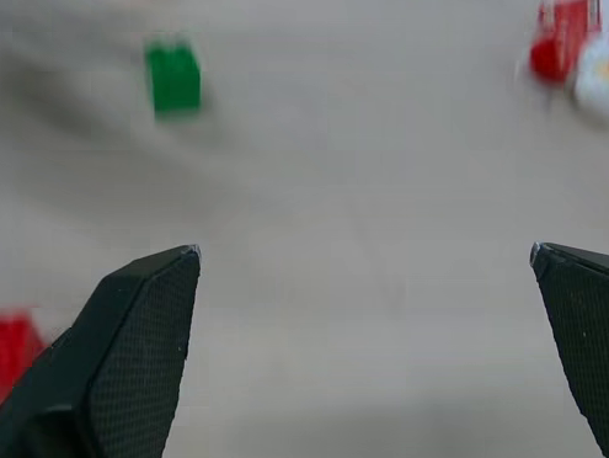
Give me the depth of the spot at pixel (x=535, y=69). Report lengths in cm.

Approximately 45.7 cm.

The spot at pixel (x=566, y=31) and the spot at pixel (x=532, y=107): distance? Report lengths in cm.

About 10.0 cm, straight-line.

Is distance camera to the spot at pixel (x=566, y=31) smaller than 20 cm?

No.

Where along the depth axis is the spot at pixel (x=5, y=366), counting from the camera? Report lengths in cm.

I'd estimate 18.5 cm.

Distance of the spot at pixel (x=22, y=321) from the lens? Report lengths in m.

I'd estimate 0.193 m.

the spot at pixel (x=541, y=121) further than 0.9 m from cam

No.

